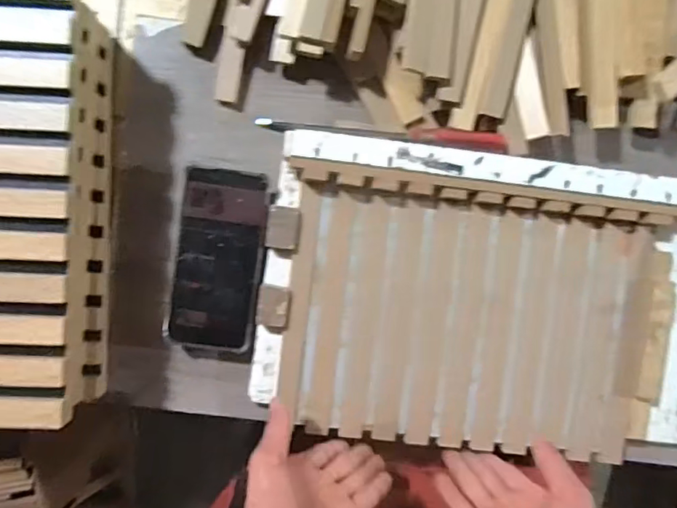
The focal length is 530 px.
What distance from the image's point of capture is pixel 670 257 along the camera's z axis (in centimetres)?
53.1

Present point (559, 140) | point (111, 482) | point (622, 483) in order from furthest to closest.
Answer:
1. point (622, 483)
2. point (111, 482)
3. point (559, 140)

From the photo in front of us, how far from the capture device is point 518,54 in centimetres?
48.5

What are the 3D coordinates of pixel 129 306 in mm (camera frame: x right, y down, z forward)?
(-207, 51, 512)

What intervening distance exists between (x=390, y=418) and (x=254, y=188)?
0.250m

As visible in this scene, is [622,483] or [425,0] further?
[622,483]

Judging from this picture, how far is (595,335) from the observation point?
52.5 centimetres

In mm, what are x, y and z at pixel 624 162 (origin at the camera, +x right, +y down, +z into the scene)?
(281, -90, 545)

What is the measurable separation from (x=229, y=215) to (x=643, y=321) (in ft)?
1.307

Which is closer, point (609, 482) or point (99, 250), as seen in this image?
point (99, 250)

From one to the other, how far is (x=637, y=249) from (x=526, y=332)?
129 millimetres

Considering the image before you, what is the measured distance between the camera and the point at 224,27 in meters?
0.480

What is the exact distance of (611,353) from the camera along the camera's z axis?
1.725 feet

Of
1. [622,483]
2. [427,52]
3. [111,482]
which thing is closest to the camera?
[427,52]

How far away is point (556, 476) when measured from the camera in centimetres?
42.9

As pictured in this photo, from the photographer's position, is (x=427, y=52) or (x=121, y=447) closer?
(x=427, y=52)

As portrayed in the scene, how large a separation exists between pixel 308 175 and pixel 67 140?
0.195 metres

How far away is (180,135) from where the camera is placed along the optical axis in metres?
0.496

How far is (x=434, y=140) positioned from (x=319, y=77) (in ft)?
0.412

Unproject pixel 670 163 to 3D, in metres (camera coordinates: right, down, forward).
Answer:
(0.325, -0.089, 0.546)

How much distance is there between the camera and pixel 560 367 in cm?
52.5

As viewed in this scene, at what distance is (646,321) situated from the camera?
0.517 meters

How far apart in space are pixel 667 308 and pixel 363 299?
28.6cm
